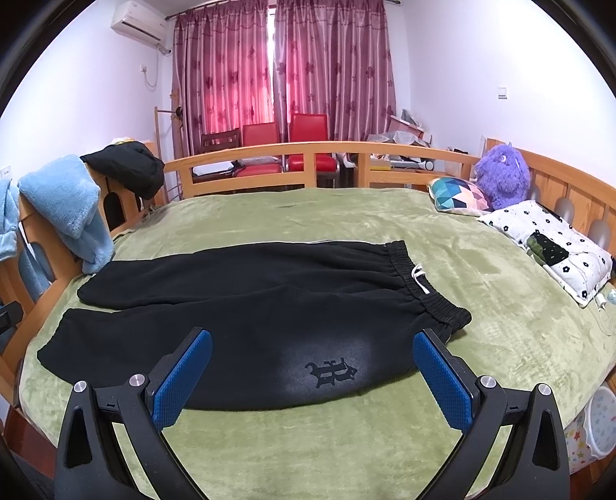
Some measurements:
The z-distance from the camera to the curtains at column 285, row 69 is 176 centimetres.
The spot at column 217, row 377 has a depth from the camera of 30 centimetres.
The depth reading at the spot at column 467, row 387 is 6 centimetres.
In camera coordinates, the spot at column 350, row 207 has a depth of 93 centimetres.
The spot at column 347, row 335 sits 38 centimetres from the camera.
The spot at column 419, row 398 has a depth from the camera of 27 centimetres.
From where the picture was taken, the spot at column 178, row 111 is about 189 centimetres away.
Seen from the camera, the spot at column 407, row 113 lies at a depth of 184 centimetres.
